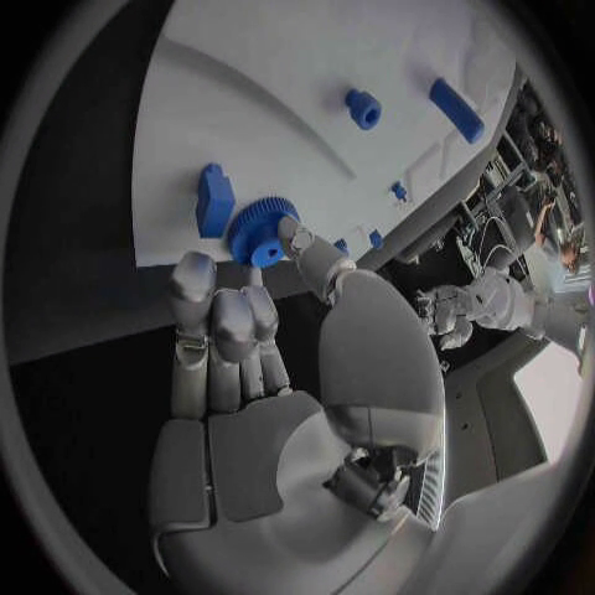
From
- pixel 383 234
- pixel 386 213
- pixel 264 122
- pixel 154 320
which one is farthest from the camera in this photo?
pixel 383 234

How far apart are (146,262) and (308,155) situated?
127 mm

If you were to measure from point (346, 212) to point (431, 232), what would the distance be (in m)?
1.49

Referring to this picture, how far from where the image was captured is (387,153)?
0.358 feet

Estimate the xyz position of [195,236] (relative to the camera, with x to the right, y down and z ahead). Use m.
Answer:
(-0.068, -0.034, 0.103)

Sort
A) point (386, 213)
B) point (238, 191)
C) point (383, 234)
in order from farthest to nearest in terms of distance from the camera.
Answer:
1. point (383, 234)
2. point (386, 213)
3. point (238, 191)

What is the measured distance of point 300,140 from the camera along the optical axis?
8.2 centimetres

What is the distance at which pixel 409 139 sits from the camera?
101 mm

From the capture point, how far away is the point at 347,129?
0.07 m

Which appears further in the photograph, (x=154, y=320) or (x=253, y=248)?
(x=154, y=320)

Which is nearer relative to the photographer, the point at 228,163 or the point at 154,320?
the point at 228,163

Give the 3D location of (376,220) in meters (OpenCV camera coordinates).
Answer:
(0.130, -0.096, 0.229)

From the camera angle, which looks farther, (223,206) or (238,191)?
(238,191)

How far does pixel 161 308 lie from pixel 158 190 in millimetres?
134

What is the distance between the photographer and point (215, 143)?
62 millimetres

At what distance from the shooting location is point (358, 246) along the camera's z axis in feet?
0.96

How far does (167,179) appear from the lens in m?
0.06

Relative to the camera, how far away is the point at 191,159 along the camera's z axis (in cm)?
6.2

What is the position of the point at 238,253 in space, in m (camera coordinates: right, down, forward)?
(-0.041, -0.027, 0.122)

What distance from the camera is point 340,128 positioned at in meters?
0.07

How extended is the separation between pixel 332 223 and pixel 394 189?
86 mm

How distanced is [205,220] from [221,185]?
15mm

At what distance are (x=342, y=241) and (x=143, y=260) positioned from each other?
22.8 centimetres
